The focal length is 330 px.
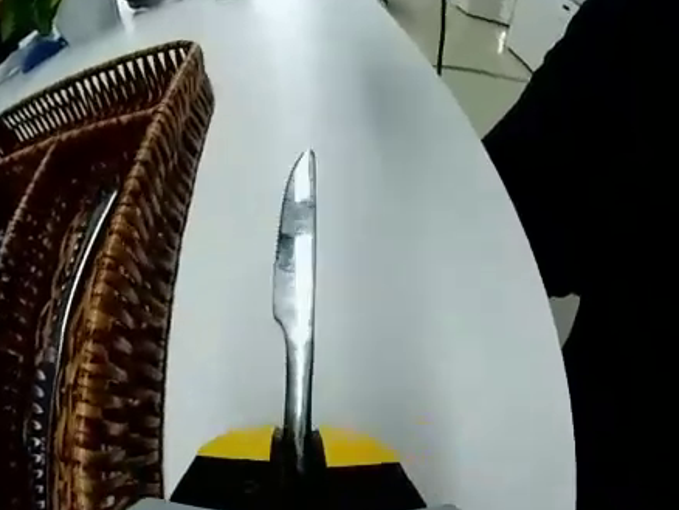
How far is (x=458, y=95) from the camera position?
152.6cm

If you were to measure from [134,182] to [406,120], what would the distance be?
0.181 meters

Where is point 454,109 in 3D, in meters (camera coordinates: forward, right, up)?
(0.231, 0.094, 0.115)

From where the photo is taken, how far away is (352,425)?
0.119 meters

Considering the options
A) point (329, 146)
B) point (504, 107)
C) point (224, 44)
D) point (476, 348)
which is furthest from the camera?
point (504, 107)

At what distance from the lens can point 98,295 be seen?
85 mm

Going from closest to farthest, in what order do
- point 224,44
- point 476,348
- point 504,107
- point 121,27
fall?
point 476,348, point 224,44, point 121,27, point 504,107

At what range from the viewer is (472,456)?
11.3cm

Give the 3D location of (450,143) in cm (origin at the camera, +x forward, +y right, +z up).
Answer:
(20.8, 7.7, 7.6)

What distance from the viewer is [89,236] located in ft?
0.478

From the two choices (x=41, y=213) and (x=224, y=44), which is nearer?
(x=41, y=213)

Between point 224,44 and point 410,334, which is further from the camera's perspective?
point 224,44

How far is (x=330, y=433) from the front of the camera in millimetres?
92

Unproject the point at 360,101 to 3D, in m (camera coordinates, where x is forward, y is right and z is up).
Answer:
(0.226, 0.018, 0.114)

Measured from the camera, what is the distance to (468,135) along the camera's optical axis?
215 mm

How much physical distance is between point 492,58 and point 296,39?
2282 mm

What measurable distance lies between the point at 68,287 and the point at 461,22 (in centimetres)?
320.3

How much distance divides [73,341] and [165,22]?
0.486 meters

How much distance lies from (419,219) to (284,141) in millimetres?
97

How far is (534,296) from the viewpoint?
153mm

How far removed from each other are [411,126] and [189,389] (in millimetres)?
208

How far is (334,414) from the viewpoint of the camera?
0.120 meters
